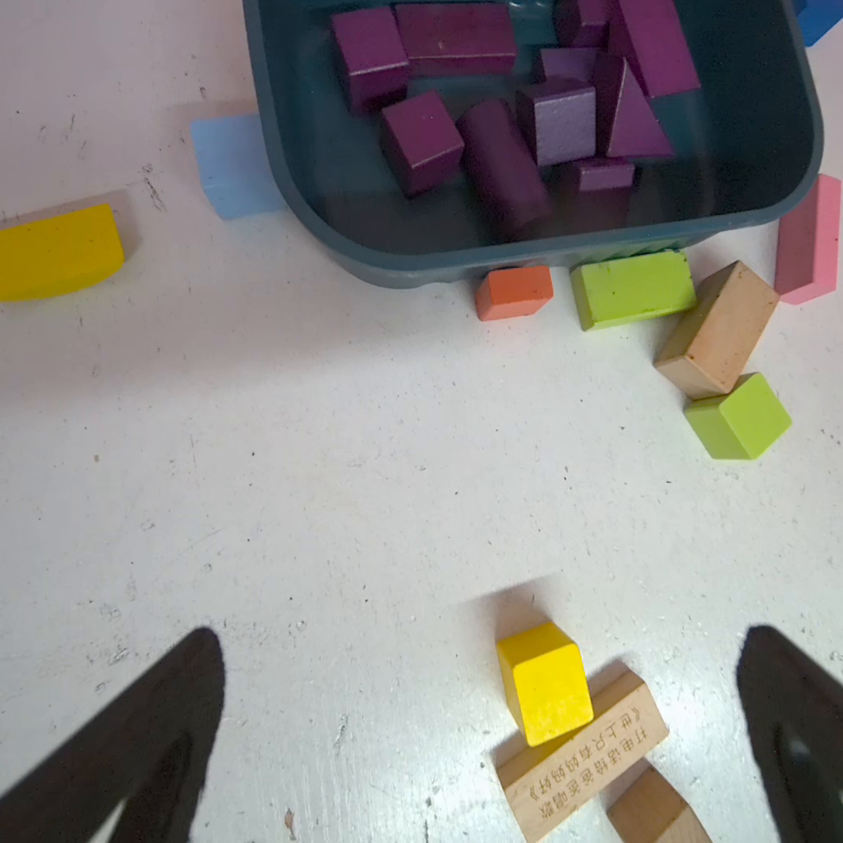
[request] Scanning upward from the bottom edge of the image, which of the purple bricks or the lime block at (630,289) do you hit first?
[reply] the lime block
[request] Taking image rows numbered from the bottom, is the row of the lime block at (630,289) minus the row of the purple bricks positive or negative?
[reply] negative
